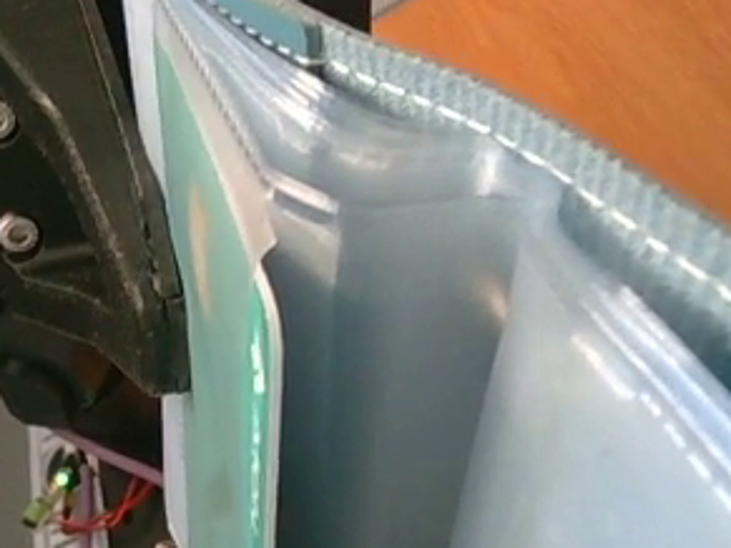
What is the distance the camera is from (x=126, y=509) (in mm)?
494

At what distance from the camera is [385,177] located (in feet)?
0.254

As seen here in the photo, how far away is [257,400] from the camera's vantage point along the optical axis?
78mm

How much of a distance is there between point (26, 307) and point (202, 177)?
85mm

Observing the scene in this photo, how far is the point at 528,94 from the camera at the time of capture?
1.920 feet

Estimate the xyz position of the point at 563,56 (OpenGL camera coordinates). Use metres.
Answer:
(0.108, 0.120, -0.590)

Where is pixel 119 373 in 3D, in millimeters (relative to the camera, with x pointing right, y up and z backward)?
(-118, -47, -464)

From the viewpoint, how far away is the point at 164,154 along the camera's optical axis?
11.5 cm

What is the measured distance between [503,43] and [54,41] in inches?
20.00

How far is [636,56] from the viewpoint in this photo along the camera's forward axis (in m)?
0.567

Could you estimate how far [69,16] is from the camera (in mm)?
137

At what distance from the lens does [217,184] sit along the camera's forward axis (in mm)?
87

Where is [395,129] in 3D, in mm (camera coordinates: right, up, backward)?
(2, 11, -78)

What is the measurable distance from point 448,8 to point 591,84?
0.130 meters

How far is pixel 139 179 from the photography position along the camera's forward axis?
0.390 feet
